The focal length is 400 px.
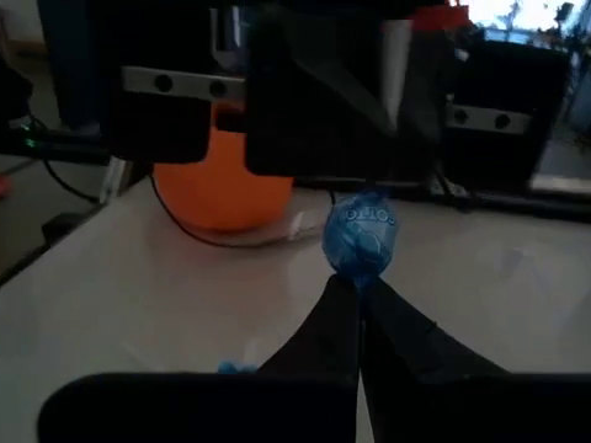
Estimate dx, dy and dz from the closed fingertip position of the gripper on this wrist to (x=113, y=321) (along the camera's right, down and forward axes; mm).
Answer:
(-159, 59, 212)

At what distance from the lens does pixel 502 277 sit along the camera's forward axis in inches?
15.49

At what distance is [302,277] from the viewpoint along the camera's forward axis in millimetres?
380

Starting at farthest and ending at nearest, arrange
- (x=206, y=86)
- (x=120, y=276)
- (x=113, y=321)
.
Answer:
(x=120, y=276)
(x=113, y=321)
(x=206, y=86)

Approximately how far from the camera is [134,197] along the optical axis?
504 mm

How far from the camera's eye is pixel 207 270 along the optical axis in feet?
1.26

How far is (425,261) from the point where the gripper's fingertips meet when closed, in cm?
32.9

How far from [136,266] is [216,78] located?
28.1 centimetres

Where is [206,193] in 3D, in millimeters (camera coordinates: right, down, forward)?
(-88, -27, 405)

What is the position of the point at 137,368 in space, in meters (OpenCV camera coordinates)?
(-0.109, 0.102, 0.282)

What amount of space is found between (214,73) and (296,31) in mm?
46

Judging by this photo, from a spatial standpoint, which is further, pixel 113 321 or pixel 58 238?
pixel 58 238

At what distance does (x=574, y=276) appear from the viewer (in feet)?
1.32

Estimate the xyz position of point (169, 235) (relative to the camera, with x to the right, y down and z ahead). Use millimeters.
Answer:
(-133, 15, 434)

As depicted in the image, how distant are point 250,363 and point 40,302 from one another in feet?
0.61

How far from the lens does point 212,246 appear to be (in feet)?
1.38

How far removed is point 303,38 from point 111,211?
1.371 feet

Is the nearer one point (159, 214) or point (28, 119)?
point (159, 214)

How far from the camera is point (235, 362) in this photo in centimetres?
29.0

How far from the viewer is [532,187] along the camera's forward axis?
0.55 m

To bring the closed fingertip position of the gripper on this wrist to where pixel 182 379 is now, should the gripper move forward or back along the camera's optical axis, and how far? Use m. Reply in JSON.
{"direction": "back", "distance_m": 0.073}

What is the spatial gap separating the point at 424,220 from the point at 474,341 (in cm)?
20.1

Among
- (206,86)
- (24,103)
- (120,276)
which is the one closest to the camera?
(206,86)

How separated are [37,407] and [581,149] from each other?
4314 mm

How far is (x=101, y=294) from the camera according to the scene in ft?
1.14

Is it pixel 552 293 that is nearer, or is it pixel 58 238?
pixel 552 293

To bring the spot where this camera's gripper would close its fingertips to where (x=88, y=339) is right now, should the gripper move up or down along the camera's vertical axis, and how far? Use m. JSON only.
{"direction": "down", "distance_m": 0.068}
